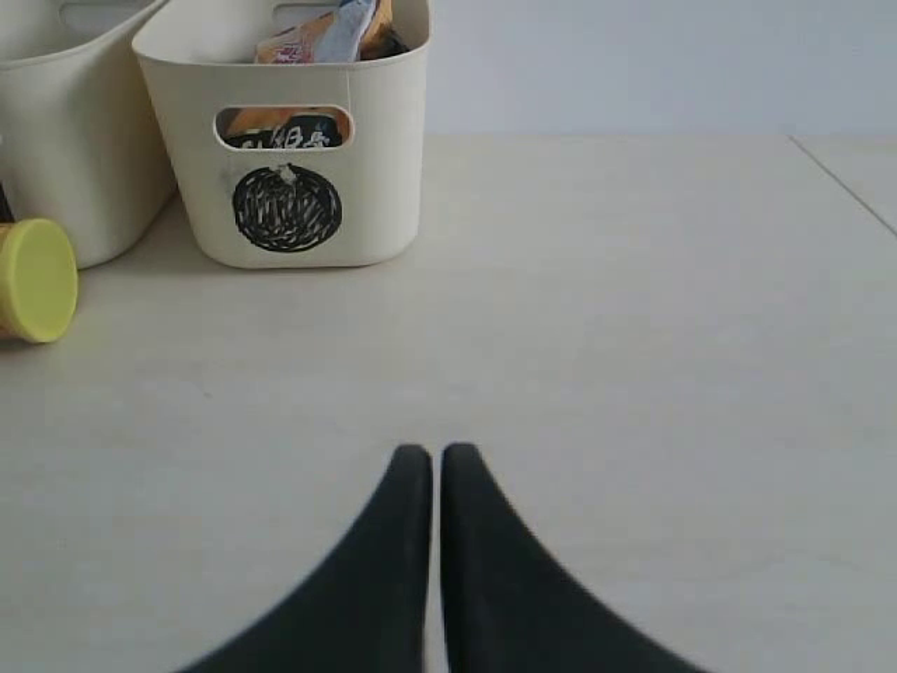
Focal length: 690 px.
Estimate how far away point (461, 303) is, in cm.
44.7
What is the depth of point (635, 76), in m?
0.64
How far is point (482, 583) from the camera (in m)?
0.07
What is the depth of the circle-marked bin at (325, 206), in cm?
41.8
